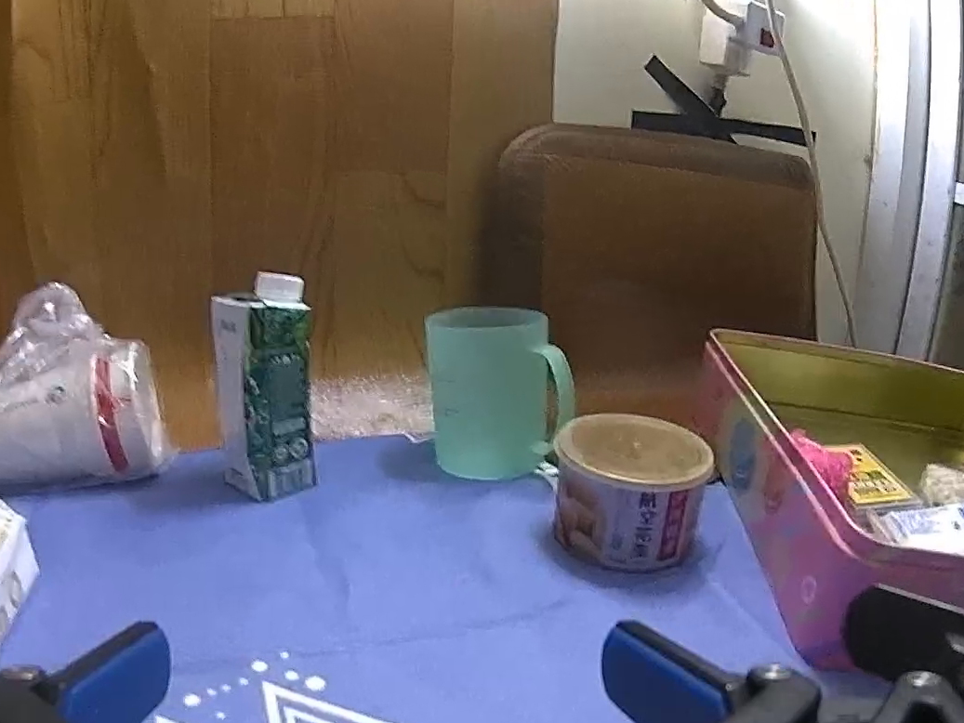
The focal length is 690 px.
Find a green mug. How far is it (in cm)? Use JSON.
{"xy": [491, 392], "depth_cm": 41.1}
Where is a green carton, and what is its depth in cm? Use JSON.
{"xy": [268, 387], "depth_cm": 38.6}
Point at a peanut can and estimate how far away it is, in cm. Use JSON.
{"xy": [630, 494], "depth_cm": 31.7}
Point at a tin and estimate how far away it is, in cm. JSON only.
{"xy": [779, 564], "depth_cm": 30.9}
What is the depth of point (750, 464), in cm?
36.9
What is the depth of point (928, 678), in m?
0.075
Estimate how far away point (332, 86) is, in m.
0.443
